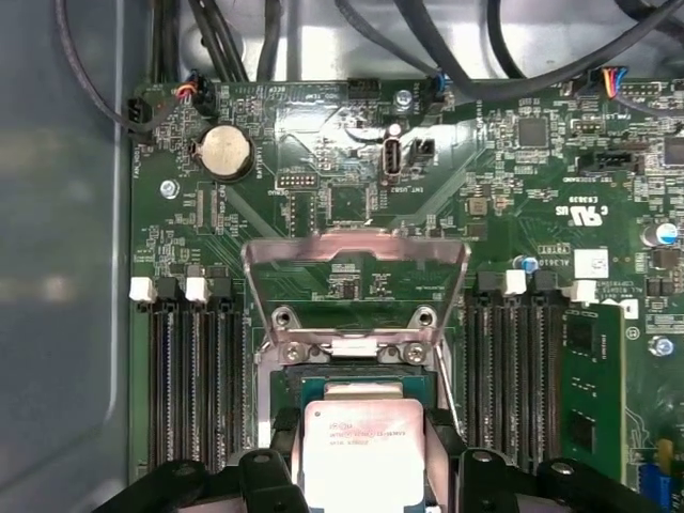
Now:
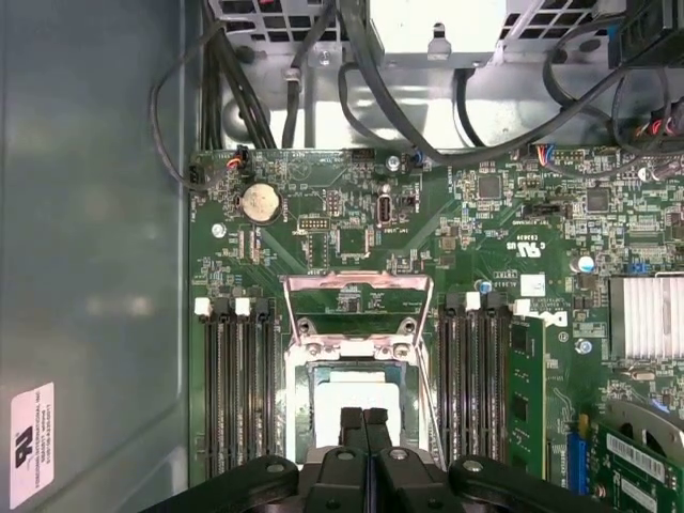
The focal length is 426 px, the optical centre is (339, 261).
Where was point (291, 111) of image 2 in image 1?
[269, 37]
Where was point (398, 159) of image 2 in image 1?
[409, 94]
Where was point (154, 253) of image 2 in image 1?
[65, 211]
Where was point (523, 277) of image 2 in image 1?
[577, 253]
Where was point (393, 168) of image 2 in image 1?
[404, 106]
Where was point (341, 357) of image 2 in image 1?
[332, 359]
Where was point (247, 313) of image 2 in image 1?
[203, 299]
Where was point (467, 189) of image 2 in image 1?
[503, 135]
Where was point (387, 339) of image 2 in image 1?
[395, 335]
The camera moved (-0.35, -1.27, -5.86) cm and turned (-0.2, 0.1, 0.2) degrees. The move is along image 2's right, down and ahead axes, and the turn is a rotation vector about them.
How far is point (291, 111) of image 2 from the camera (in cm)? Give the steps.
In image 1: (269, 37)
Lens distortion: small
Without the rotation = (269, 37) rotated by (0.2, -0.1, -0.2) degrees = (267, 35)
Shift in y = 35 - 111 = -76 px
Pixels from centre = 35 - 261 = -226 px
Depth = (focal length * move down - pixels from centre * move ahead) / shift = (426 * (-1.27) - (-226) * (-5.86)) / (-76) = (-541.02 - 1324.36) / (-76) = -1865.38 / (-76) = 24.5 cm
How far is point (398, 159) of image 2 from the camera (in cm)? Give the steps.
In image 1: (409, 94)
Lens distortion: small
Without the rotation = (409, 94) rotated by (0.2, -0.1, -0.2) degrees = (408, 92)
Shift in y = 92 - 159 = -67 px
Pixels from centre = 92 - 261 = -169 px
Depth = (focal length * move down - pixels from centre * move ahead) / shift = (426 * (-1.27) - (-169) * (-5.86)) / (-67) = (-541.02 - 990.34) / (-67) = -1531.36 / (-67) = 22.9 cm
